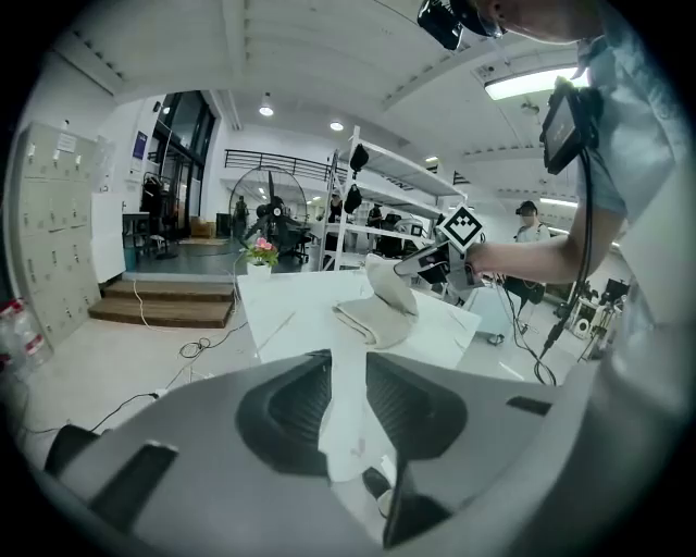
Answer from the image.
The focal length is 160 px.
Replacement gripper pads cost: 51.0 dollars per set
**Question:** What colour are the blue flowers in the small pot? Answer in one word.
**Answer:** Pink

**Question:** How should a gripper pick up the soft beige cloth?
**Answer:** Pinch it gently by an edge or fold and lift it slowly so it doesn't snag or bunch up.

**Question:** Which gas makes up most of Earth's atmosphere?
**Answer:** Nitrogen

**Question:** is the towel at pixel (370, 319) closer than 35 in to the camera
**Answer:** Yes.

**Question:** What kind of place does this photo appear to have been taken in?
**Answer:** A large indoor workshop or lab

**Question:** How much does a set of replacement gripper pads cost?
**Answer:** 51.0 dollars

